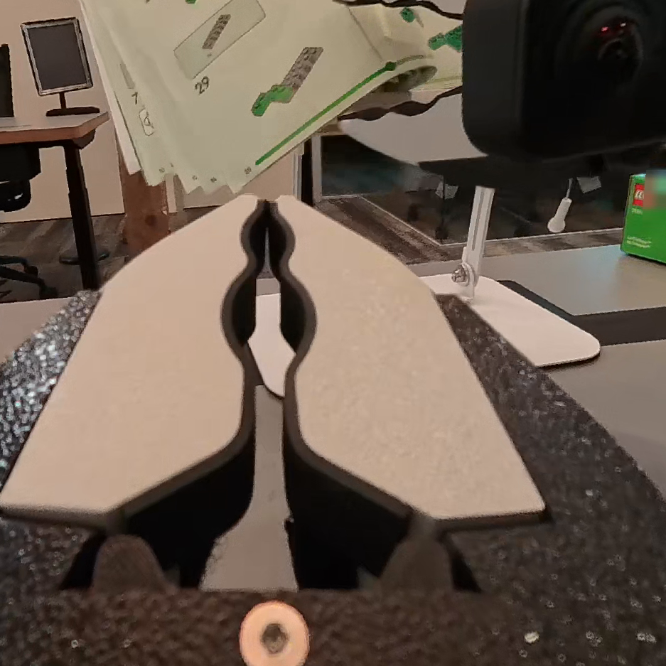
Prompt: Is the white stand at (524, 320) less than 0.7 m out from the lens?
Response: yes

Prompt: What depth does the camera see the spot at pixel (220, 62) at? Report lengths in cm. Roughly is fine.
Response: 28 cm

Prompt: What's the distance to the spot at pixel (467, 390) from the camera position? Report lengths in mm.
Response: 84 mm

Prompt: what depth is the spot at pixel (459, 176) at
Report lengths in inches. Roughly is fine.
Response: 9 in

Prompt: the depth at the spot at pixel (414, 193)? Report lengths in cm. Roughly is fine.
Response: 387 cm

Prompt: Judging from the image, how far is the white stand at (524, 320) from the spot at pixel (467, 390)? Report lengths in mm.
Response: 374 mm

